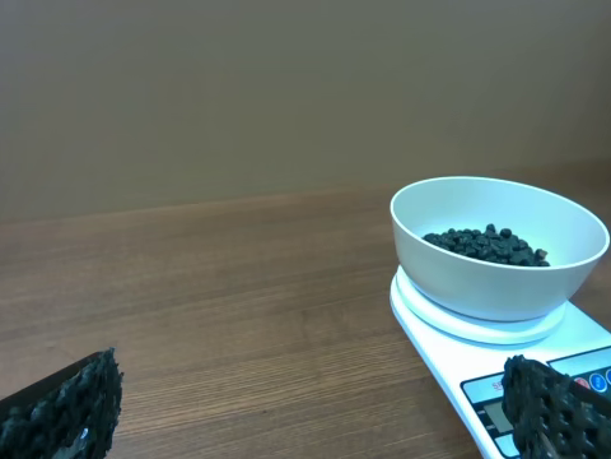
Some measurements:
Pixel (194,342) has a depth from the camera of 35.9cm.
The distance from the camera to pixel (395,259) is 46.5cm.
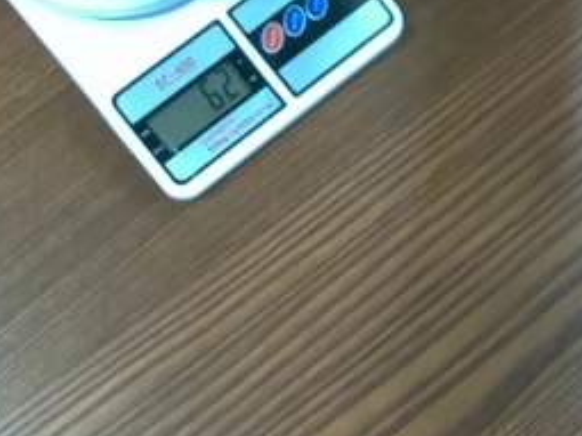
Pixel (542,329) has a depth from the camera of 37.0cm.
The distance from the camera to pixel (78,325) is 35.6cm.
